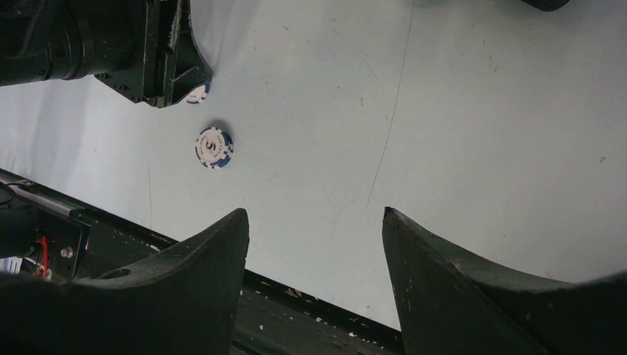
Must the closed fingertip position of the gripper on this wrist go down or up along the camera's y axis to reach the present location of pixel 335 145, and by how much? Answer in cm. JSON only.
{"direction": "up", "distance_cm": 4.8}

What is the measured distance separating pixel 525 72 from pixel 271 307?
29.8 cm

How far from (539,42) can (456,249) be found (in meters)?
0.229

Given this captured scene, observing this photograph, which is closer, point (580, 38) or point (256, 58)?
point (580, 38)

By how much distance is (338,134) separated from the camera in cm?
29.2

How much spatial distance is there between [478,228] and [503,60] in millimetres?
133

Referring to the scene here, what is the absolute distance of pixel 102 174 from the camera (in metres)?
0.395

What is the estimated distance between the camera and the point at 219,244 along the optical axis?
0.102 m

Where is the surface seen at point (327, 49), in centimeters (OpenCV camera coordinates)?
(1.0, -12.2, 29.8)

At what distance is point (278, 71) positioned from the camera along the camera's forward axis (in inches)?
12.38

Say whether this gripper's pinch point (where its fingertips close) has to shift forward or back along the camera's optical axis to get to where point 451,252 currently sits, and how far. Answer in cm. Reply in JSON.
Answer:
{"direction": "back", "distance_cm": 5.8}

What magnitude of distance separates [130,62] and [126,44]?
0.053ft

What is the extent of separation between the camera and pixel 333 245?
0.956ft

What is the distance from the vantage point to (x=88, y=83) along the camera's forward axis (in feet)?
1.338

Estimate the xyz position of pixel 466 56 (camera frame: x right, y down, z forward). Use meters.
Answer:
(0.122, -0.099, 0.256)

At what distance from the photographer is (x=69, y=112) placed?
419 millimetres

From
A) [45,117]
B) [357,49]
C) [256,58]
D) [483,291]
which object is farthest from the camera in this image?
[45,117]

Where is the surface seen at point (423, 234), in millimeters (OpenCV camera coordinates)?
(36, 19, 108)

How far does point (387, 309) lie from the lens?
273mm

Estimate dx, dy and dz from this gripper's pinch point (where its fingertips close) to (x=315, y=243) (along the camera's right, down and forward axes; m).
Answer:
(0.000, 0.043, 0.148)

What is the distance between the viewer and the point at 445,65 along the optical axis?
0.858ft

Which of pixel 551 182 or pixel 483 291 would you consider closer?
pixel 483 291

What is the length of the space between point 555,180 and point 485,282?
8.74 inches

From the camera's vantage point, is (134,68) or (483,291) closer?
(483,291)

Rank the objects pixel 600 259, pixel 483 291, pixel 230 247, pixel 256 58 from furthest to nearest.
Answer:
pixel 256 58
pixel 600 259
pixel 230 247
pixel 483 291

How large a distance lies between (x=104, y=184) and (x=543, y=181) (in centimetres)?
46.2

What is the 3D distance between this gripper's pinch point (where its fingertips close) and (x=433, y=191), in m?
0.150
